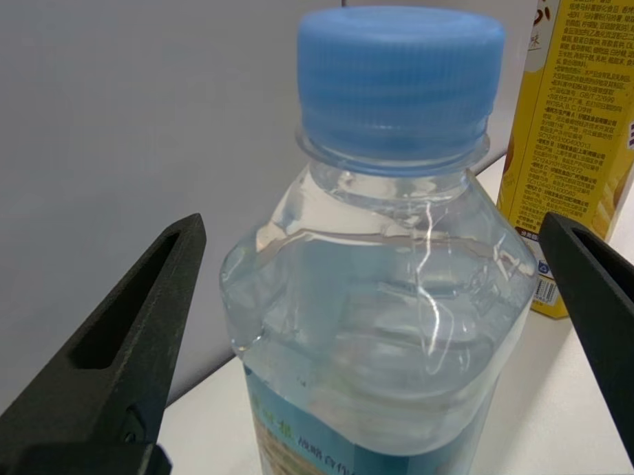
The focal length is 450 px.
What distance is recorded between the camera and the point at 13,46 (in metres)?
0.128

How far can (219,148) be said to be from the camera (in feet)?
0.622

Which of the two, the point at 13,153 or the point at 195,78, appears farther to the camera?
the point at 195,78

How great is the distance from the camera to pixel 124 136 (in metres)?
0.160

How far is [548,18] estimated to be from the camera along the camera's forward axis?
0.186 meters

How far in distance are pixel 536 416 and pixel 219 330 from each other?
0.541ft

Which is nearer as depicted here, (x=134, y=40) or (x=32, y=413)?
(x=32, y=413)

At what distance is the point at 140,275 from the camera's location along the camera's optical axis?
9.6cm

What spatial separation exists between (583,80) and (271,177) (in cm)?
14.6

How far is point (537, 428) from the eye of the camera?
0.656 feet

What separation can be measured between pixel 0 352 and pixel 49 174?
65 millimetres

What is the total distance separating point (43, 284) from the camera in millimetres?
160

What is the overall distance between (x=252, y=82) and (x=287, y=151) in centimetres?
4.0

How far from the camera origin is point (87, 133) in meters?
0.151

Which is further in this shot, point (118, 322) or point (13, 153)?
point (13, 153)

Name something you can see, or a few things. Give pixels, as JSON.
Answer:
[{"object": "soda water bottle", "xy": [372, 324]}, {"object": "light blue cap", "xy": [396, 84]}]

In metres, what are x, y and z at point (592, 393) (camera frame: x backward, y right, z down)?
(-0.213, 0.139, 0.079)

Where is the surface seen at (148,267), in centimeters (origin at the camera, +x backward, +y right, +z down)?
(-9.9, -3.6, 0.7)
